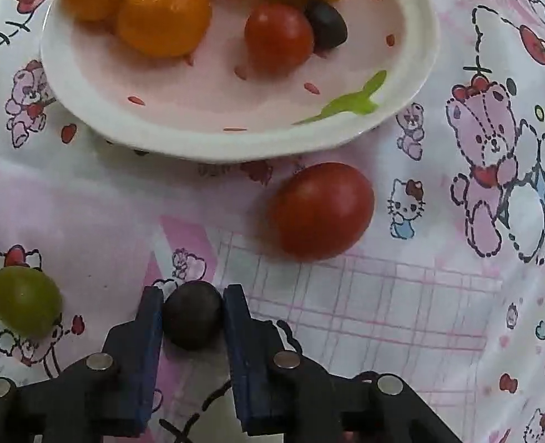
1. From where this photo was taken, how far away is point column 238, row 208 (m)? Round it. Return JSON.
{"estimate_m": 0.13}
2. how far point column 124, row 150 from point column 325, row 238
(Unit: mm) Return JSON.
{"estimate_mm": 92}
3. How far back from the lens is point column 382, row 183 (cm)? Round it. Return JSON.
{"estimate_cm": 13}
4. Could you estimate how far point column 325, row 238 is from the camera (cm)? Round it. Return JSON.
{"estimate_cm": 11}
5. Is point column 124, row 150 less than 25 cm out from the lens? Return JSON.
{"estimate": true}
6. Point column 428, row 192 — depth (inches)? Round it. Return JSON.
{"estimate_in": 5}
